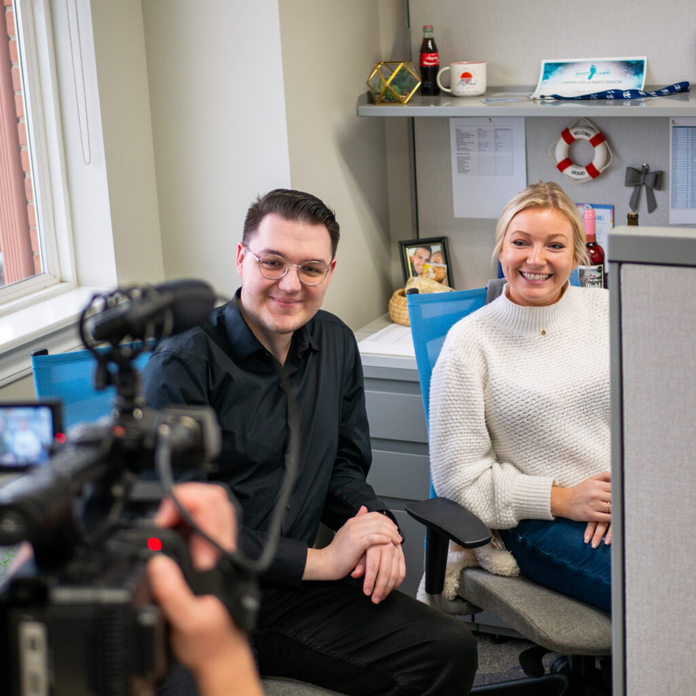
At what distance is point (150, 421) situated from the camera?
0.69 metres

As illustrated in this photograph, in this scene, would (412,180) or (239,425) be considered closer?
(239,425)

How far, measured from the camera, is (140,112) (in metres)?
2.34

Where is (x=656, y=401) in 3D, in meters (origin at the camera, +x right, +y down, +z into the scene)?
(0.34, 0.06, 1.00)

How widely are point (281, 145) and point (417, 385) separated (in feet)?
2.26

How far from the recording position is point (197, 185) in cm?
238

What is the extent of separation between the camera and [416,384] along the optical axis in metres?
2.27

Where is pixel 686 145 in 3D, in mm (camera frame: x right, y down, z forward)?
(906, -542, 2412)

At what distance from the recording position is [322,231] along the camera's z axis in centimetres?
170

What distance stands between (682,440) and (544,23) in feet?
6.06

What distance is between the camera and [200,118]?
2332 millimetres

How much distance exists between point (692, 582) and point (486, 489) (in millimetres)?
755

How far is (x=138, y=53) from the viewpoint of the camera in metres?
2.31

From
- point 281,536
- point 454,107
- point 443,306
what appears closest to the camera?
point 281,536

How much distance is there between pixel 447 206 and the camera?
2734 mm

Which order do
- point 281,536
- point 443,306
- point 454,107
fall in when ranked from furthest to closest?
point 454,107 → point 443,306 → point 281,536

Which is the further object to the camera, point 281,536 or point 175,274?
point 175,274

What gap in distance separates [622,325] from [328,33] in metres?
1.64

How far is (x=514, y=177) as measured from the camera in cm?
262

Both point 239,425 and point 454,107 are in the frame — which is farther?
point 454,107

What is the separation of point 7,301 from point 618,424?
65.6 inches

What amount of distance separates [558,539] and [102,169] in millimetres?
1401

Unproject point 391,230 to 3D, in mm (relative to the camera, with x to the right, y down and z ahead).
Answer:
(138, -372, 2842)
